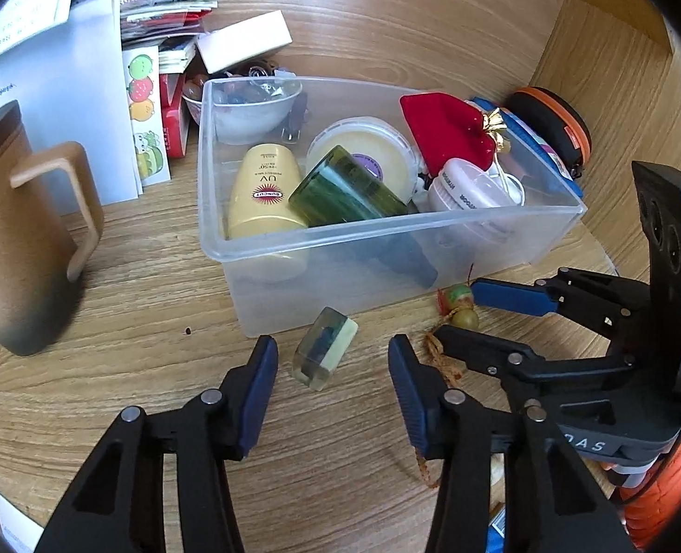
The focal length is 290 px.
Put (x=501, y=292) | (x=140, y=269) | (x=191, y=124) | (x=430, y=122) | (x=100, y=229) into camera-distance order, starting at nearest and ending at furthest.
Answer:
(x=100, y=229)
(x=140, y=269)
(x=501, y=292)
(x=430, y=122)
(x=191, y=124)

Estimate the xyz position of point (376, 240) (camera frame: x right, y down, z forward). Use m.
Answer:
(0.012, -0.012, 0.096)

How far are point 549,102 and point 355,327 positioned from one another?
0.436m

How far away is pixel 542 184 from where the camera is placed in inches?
7.62

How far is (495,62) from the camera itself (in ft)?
0.973

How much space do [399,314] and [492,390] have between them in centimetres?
7.5

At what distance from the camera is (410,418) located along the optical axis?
0.265ft

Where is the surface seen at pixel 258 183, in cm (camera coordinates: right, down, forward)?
(-4.8, -5.5, 15.8)

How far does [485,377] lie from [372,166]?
14.2 cm

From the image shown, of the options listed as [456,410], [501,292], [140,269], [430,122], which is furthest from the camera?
[430,122]

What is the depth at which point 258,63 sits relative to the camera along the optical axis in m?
0.189

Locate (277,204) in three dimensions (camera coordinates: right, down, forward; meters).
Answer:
(-0.035, -0.040, 0.150)

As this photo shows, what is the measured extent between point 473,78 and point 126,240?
0.469m

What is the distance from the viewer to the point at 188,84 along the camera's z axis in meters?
0.163

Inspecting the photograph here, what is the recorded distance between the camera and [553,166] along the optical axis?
264 millimetres

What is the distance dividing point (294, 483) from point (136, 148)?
225 mm

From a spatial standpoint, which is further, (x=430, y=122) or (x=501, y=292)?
(x=430, y=122)

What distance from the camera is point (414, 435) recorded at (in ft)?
0.244

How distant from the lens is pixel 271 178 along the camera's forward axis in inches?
6.36

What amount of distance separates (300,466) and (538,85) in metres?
0.588

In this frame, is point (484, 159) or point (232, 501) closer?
point (232, 501)

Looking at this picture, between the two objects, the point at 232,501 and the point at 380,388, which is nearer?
the point at 232,501

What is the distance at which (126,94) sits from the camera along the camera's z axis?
0.113 m
